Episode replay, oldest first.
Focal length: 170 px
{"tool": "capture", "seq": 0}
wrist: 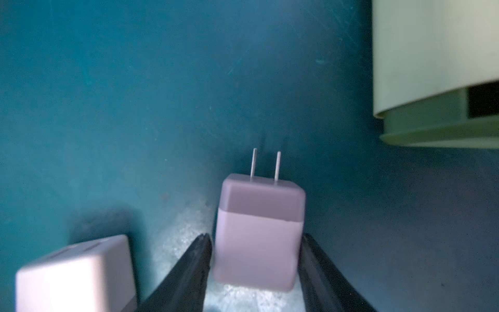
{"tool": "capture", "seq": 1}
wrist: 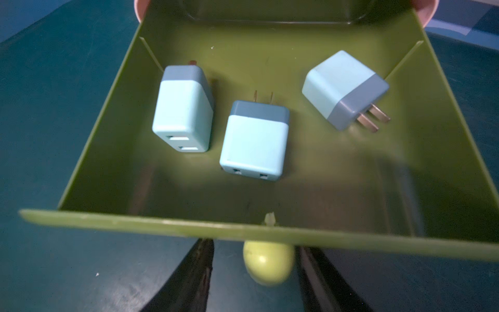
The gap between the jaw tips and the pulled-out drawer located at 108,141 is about 10.6 cm.
